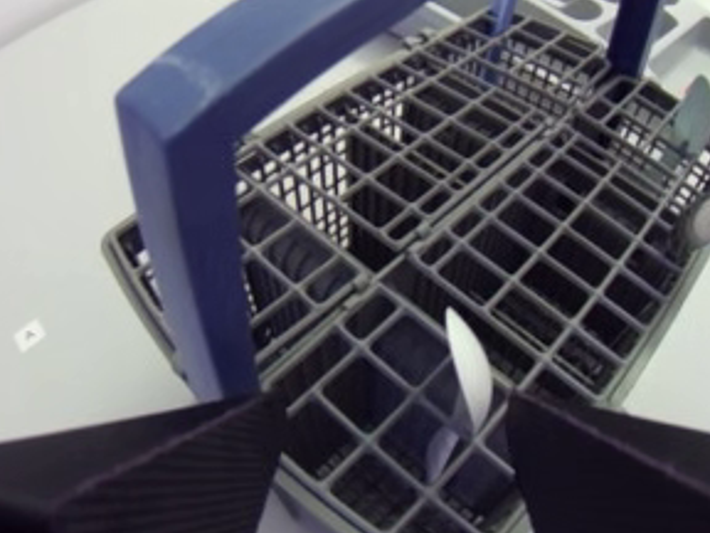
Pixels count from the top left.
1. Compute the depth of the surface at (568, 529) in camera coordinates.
~7.9 centimeters
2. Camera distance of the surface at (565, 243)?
~16.6 centimeters
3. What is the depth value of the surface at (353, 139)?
~19.4 centimeters
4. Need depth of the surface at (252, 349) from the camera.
~10.6 centimeters
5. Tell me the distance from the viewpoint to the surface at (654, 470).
~5.5 centimeters
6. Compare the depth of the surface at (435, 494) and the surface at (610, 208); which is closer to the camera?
the surface at (435, 494)
